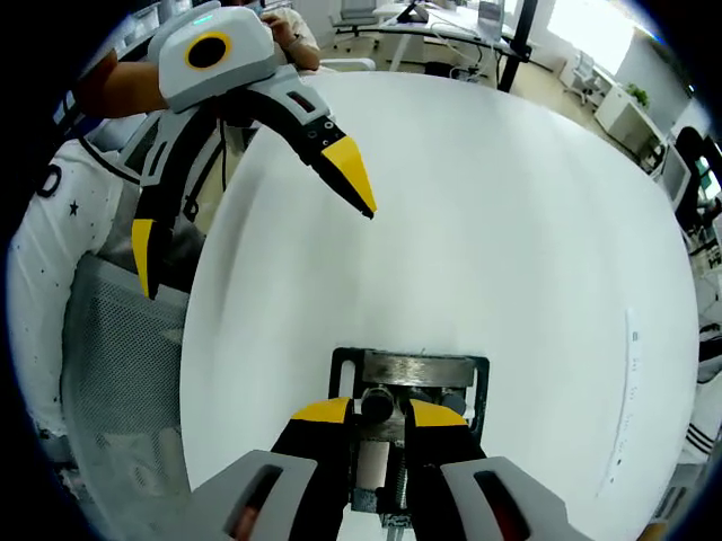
Comparing the point at <176, 353> with the dark rubber stopper seen at <378, 401>, the nearer to the camera is the dark rubber stopper seen at <378, 401>.
The camera is separated from the point at <502, 434> by 17.3 centimetres.
The actual distance between the dark rubber stopper seen at <378, 401> and the point at <458, 285> is close to 14.1 centimetres.
In terms of distance to the camera, between the point at <247, 149> and the point at <395, 443> the larger belongs to the point at <247, 149>.
In this image, the depth of the point at <458, 285> is roughly 21.7 centimetres.
Measured in 3D, the distance from the point at <247, 149> to the point at <385, 304> is 30.8 centimetres.
The depth at the point at <203, 382> is 19.9 centimetres.
